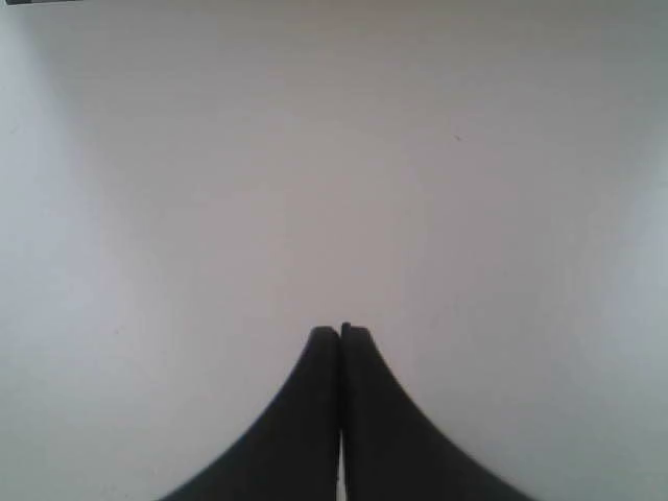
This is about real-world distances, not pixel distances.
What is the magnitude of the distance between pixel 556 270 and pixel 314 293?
0.138 metres

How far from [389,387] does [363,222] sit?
24.0cm

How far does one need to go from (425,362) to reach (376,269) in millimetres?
65

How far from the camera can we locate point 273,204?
0.342m

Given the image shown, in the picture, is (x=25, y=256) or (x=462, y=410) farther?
(x=25, y=256)

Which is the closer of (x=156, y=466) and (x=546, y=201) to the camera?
(x=156, y=466)

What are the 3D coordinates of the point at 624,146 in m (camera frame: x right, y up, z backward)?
(0.217, 0.060, -0.385)

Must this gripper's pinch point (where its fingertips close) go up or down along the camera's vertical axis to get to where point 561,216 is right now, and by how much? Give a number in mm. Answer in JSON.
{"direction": "up", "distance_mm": 39}

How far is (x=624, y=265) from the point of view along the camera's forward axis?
0.296 meters

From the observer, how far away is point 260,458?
0.068 metres

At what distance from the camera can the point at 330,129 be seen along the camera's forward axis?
0.411 metres

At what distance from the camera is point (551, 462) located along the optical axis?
8.45 inches

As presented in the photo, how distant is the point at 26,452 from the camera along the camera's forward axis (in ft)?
0.730

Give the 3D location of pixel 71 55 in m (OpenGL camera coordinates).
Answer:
(-0.260, 0.171, -0.518)

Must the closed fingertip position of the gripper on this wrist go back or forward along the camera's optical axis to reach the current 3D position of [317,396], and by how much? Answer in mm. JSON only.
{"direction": "back", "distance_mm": 35}

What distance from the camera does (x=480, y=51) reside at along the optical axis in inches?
20.15

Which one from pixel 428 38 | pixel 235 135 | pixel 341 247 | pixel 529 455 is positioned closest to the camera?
pixel 529 455

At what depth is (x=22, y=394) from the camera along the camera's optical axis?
0.798ft

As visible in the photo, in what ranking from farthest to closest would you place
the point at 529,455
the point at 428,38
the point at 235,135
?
the point at 428,38 → the point at 235,135 → the point at 529,455

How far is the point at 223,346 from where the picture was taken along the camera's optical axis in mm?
260

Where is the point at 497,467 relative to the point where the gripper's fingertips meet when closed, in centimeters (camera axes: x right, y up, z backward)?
(6.6, -6.7, -9.4)

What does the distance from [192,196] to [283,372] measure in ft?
0.501

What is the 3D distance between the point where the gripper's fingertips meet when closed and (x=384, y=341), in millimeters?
144

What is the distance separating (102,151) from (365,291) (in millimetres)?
239

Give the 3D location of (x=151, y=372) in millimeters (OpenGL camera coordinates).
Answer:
(-87, -70, -250)

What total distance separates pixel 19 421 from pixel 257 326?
0.113 metres

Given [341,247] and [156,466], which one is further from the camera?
[341,247]
